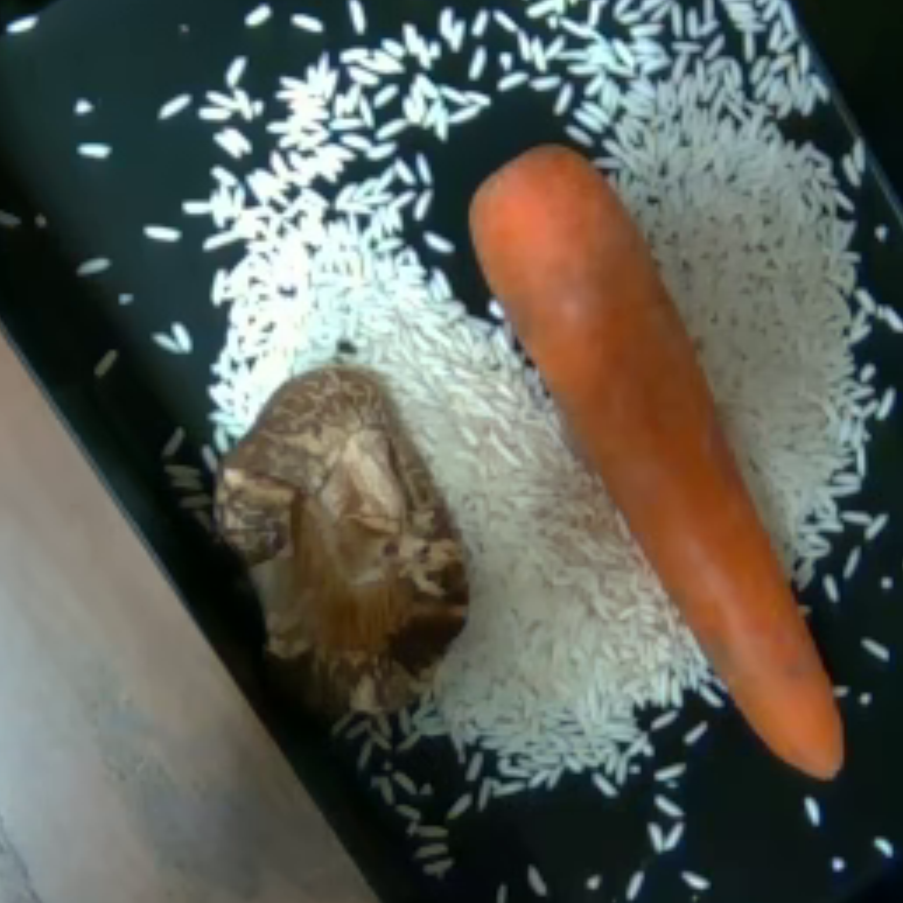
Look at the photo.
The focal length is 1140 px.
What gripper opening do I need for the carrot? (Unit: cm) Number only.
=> 2.4
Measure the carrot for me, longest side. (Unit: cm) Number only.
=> 13.7
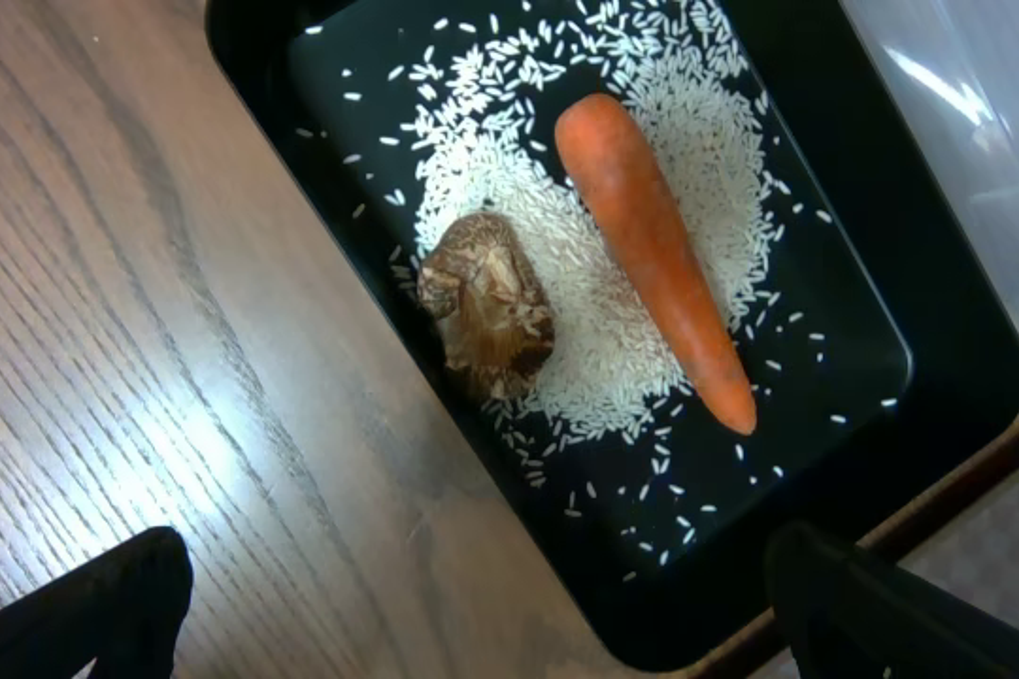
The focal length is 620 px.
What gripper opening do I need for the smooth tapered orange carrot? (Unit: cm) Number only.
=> 2.4
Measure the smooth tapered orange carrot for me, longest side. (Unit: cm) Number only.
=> 13.5
